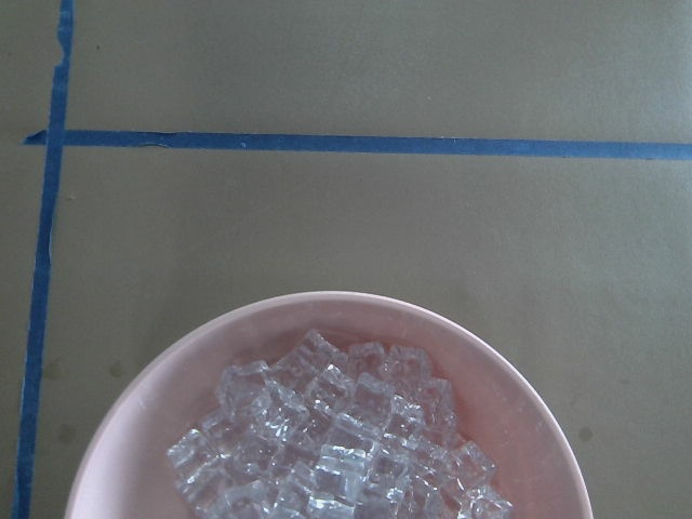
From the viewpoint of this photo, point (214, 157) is 12.0 in away.
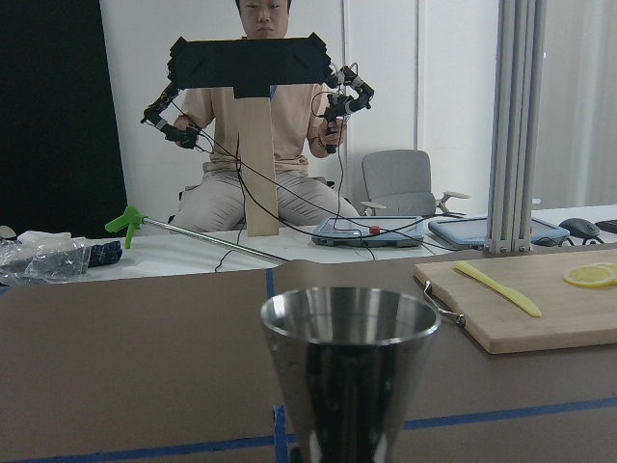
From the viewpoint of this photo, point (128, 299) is 24.7 in away.
